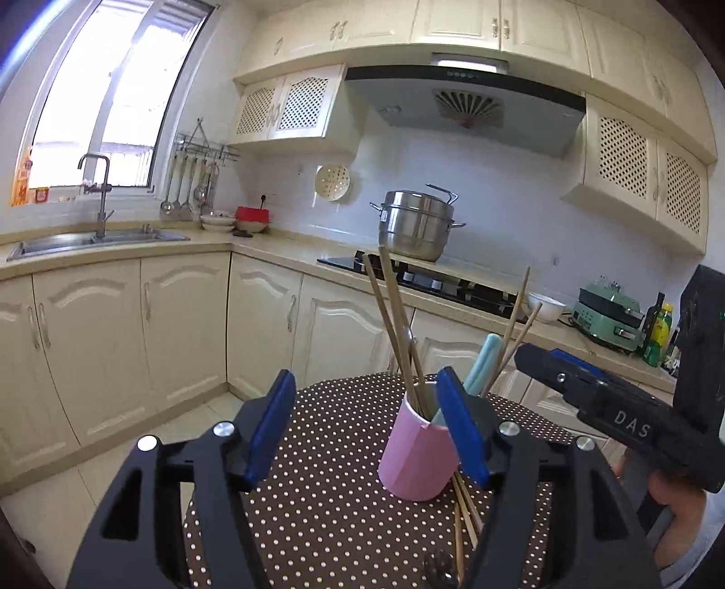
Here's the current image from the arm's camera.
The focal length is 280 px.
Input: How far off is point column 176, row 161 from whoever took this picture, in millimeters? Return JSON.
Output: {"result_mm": 1097}
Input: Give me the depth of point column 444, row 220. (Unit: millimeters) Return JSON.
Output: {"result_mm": 953}
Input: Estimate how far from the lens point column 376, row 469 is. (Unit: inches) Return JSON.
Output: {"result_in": 10.6}
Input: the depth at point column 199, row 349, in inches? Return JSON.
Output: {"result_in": 41.0}
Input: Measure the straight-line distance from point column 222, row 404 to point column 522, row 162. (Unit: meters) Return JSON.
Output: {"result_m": 1.810}
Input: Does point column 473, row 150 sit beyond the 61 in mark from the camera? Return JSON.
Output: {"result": false}
